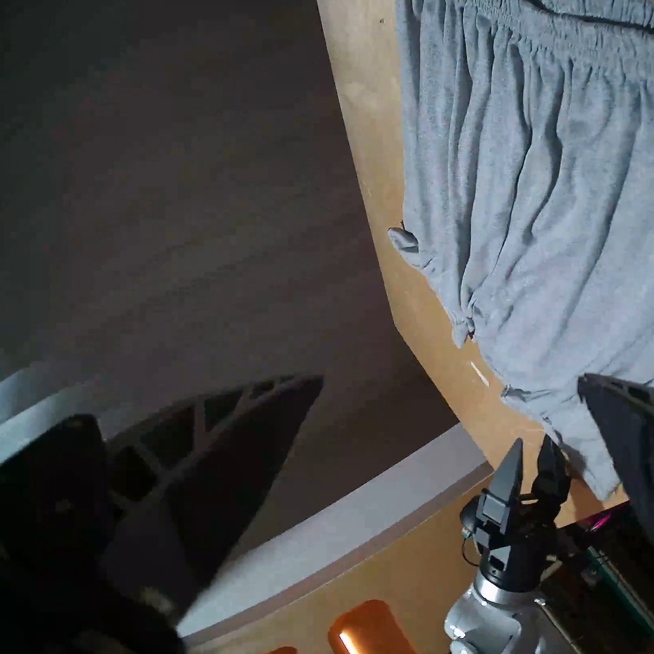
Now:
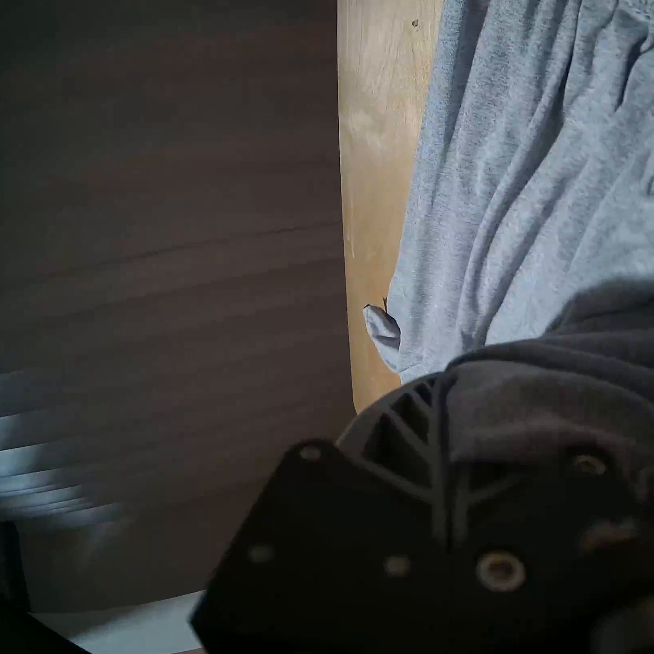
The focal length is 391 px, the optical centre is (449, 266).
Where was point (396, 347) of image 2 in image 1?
[416, 251]
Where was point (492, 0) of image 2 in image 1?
[421, 17]
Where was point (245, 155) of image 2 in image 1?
[254, 134]
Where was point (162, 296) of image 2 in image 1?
[210, 274]
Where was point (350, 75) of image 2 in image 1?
[340, 55]
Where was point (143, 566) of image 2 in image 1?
hidden
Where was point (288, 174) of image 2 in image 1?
[294, 142]
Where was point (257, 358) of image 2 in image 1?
[303, 313]
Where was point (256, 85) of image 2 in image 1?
[251, 70]
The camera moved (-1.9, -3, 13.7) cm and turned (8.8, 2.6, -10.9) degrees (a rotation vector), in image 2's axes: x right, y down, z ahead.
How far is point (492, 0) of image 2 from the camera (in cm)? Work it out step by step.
Match in image 1: (421, 17)
Lens distortion: too large to triangulate
Depth ≈ 14.3 cm
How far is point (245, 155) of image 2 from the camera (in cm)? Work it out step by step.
Match in image 1: (254, 134)
Lens distortion: too large to triangulate
Depth ≈ 92.8 cm
